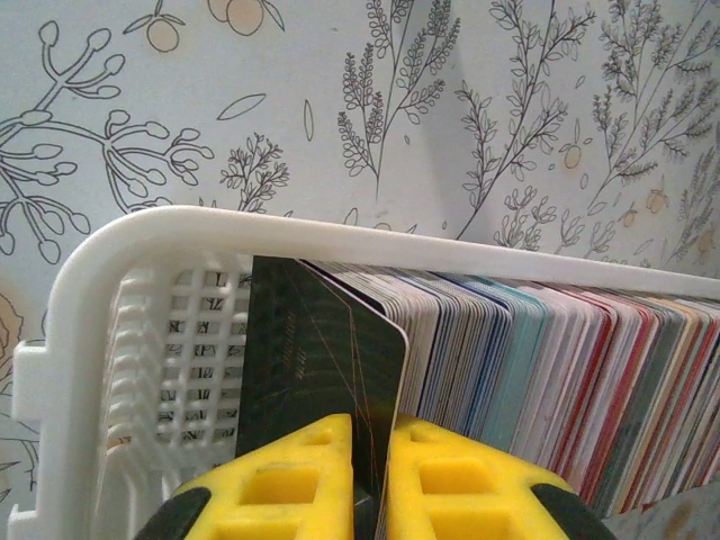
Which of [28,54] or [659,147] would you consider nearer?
[28,54]

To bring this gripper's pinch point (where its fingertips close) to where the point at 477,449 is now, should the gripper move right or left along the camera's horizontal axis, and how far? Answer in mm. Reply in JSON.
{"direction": "right", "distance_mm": 18}

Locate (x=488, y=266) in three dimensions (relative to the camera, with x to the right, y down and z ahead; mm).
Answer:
(33, -1, 116)

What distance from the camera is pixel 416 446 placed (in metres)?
0.07

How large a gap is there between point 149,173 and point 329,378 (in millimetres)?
68

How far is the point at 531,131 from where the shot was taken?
0.16 meters

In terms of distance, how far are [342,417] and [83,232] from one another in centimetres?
7.8

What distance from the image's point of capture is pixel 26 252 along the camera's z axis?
4.05 inches

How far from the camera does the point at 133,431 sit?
12.9 cm

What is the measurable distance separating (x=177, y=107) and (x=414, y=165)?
72mm

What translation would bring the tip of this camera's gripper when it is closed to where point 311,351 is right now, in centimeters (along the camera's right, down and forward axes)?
(-1.3, -1.7, 0.6)

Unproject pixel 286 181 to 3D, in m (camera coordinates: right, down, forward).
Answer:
(-0.022, -0.025, 0.126)

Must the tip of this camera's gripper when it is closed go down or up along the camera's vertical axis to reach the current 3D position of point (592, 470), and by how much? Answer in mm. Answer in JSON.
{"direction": "down", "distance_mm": 32}

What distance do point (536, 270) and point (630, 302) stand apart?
0.129 feet

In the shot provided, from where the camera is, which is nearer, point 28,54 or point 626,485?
point 28,54

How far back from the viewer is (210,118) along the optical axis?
11.2 cm

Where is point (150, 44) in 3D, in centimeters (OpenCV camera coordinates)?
(-4.9, -5.2, 10.1)

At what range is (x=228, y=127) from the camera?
11.4 cm

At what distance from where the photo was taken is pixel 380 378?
0.08m

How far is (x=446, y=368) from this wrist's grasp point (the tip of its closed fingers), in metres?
0.02

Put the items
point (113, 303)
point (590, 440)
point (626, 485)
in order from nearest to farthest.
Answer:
1. point (113, 303)
2. point (590, 440)
3. point (626, 485)

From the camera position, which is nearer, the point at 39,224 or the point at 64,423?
the point at 64,423

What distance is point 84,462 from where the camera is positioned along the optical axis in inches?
3.32

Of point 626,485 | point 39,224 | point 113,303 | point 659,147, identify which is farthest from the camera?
point 659,147

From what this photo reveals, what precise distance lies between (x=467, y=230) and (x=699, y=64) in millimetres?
137

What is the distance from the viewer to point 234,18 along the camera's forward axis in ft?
0.35

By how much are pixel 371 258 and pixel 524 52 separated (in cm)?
10.2
